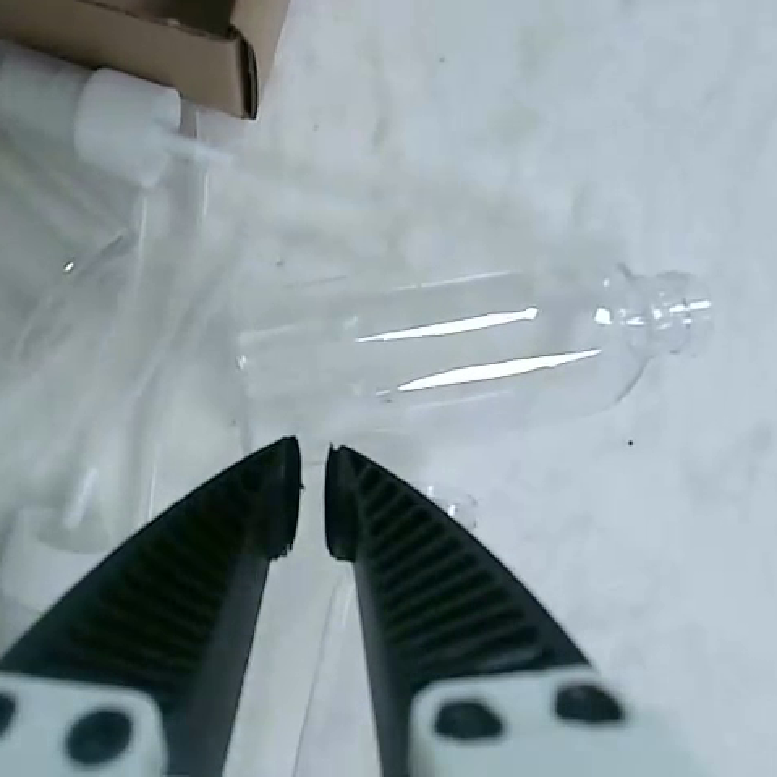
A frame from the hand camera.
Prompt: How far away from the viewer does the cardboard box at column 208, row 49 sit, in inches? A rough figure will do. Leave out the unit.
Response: 6

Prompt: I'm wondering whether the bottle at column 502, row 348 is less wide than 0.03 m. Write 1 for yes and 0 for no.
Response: 0

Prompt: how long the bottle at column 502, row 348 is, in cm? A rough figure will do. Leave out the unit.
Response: 13

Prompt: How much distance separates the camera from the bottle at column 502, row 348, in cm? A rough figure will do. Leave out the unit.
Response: 20

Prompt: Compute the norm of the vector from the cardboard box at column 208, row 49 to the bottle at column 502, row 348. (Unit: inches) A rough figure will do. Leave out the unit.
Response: 4

